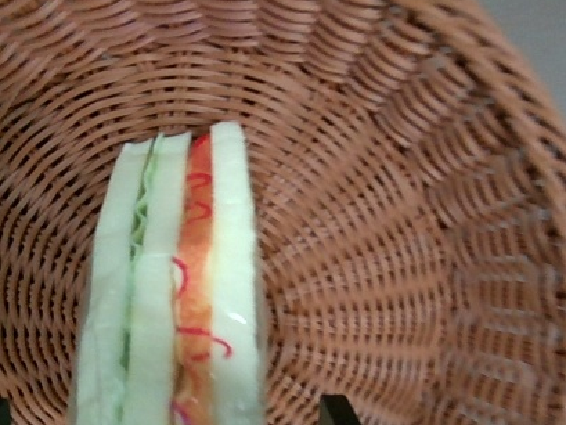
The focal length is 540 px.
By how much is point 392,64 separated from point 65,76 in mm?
121

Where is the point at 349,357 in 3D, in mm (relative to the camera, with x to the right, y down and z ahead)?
(28, 62, 230)

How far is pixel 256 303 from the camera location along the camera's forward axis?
0.527 ft

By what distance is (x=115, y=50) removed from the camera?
0.198m

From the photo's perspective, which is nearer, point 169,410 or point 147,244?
point 169,410

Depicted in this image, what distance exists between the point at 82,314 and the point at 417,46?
0.141 meters

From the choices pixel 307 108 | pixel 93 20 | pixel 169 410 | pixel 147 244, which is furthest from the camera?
pixel 307 108

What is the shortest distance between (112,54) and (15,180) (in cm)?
6.5

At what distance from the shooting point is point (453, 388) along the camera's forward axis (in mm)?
224

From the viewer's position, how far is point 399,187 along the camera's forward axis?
220mm

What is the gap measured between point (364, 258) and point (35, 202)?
0.452 feet

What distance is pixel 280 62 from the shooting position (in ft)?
0.676

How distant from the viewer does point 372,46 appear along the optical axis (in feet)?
0.633

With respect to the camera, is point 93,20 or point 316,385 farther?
point 316,385

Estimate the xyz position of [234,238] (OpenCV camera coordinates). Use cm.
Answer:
(-1.5, 0.8, 16.4)

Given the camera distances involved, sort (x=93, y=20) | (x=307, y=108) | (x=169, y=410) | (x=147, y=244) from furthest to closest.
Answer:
1. (x=307, y=108)
2. (x=93, y=20)
3. (x=147, y=244)
4. (x=169, y=410)

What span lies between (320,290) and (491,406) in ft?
0.264

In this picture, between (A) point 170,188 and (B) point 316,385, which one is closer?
(A) point 170,188

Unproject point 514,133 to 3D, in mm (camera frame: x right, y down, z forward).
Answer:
(77, -26, 188)

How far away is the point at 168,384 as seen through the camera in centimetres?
14.2

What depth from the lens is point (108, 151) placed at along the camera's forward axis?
214mm

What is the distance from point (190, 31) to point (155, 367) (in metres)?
0.121

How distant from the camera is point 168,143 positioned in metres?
0.191
